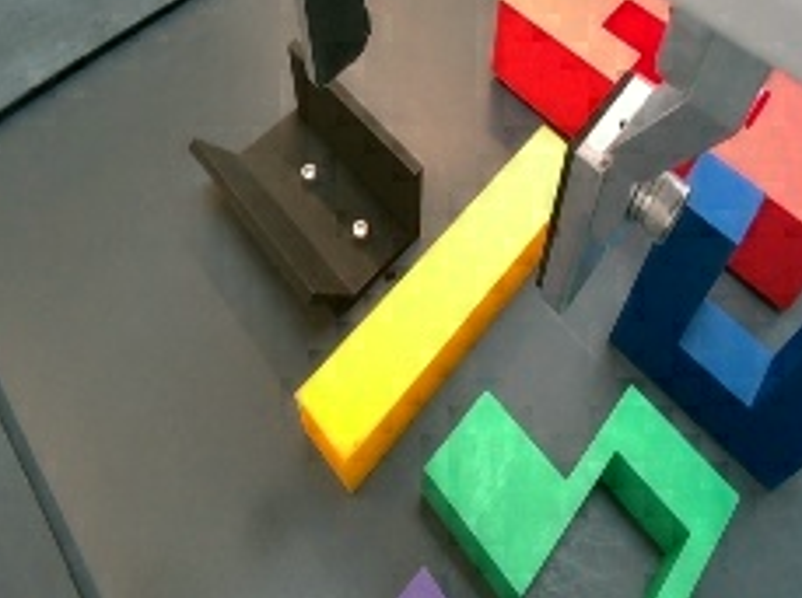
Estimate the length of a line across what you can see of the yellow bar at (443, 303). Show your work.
Physical size ≈ 5.1 cm
Edges: (407, 270), (479, 336)
Size in pixels = √((479 - 407)² + (336 - 270)²) = 98 px
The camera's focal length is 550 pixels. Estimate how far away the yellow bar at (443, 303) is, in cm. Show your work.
Depth = focal length × physical size / size in pixels = 550 × 5.1 / 98 = 28.6 cm
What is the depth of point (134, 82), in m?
0.41
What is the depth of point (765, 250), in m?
0.32
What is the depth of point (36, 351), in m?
0.32
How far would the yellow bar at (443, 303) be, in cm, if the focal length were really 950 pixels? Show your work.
Depth = focal length × physical size / size in pixels = 950 × 5.1 / 98 = 49.4 cm
